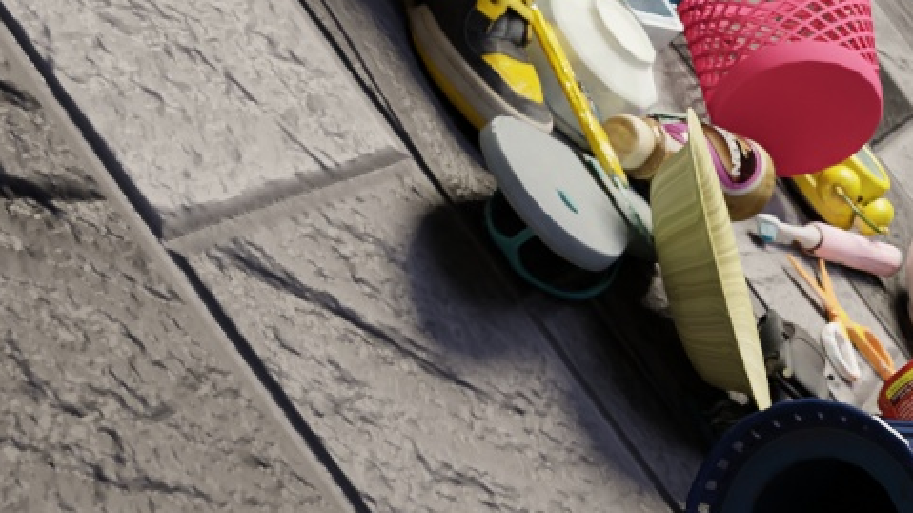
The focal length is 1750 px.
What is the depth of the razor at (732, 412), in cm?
103.9
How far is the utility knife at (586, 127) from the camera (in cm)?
103.1
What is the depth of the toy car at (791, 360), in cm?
109.7
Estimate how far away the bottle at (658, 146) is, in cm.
114.2
